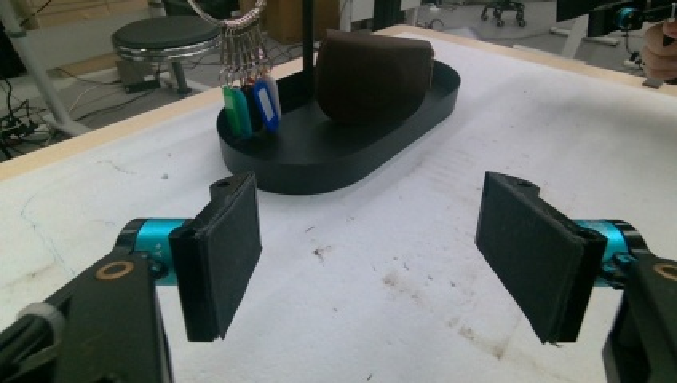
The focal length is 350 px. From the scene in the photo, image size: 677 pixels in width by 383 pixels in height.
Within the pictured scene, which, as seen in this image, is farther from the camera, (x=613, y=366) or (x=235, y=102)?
(x=235, y=102)

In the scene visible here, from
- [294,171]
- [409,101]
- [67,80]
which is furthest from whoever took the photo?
[67,80]

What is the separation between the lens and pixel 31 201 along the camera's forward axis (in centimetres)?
26.7

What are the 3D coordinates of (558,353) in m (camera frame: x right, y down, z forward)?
(0.116, 0.086, 0.182)

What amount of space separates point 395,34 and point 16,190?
59.3 centimetres

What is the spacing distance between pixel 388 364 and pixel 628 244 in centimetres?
13.1

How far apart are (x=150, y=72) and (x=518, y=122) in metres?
2.066

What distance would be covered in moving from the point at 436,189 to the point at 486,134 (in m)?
0.113

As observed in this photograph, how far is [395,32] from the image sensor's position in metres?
0.651

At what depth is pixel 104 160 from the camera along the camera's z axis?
31.0 centimetres

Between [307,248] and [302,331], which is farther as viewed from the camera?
[307,248]

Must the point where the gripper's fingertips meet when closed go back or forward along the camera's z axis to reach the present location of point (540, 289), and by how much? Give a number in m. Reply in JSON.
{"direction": "back", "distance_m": 0.033}

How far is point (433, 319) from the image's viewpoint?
196mm

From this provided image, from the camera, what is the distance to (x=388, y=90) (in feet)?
1.064

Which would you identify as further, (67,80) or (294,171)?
(67,80)

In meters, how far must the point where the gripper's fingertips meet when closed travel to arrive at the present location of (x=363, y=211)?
0.151

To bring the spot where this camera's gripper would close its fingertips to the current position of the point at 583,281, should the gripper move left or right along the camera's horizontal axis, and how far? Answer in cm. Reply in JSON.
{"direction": "right", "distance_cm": 4.1}

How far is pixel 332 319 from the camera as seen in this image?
7.70 inches

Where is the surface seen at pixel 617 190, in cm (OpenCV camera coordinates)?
(23.4, -0.1, 28.9)

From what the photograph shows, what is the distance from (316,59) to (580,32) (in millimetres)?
2619

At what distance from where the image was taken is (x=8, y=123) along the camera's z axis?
145.9 centimetres

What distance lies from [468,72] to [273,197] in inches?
14.18

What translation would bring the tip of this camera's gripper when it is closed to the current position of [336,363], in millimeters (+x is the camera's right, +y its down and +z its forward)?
(-11, 80, 63)

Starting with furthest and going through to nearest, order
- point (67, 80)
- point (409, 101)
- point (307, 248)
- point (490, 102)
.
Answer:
1. point (67, 80)
2. point (490, 102)
3. point (409, 101)
4. point (307, 248)

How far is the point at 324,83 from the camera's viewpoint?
1.073 ft

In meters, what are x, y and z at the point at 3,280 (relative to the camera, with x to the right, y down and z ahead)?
(-0.206, 0.054, 0.212)

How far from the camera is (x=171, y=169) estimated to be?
0.300m
